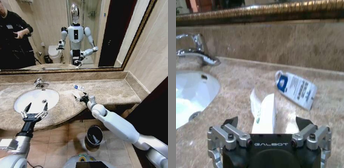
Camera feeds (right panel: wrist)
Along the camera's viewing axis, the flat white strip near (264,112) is 25.5 centimetres out.
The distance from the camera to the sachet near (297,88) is 32.1 centimetres.
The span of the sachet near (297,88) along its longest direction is 12.8 centimetres.
